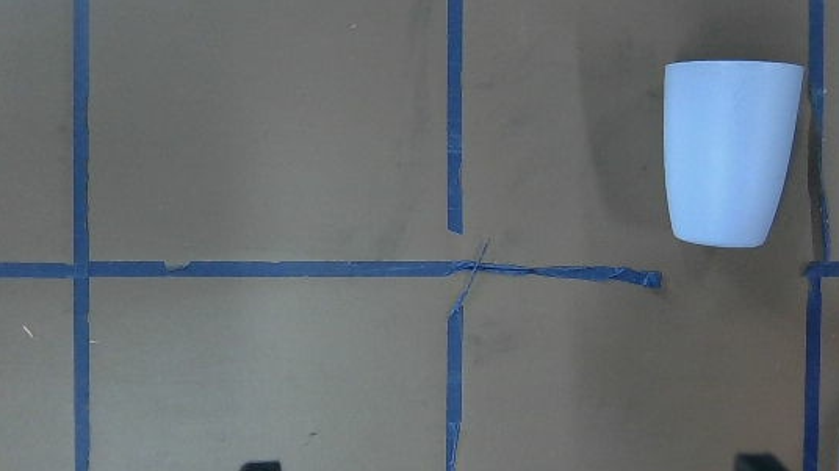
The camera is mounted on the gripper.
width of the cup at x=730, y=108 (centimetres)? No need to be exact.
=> Close to 7 cm.
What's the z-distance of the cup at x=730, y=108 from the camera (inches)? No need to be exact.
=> Depth: 16 in.
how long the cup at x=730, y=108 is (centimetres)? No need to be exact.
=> I'd say 11 cm.
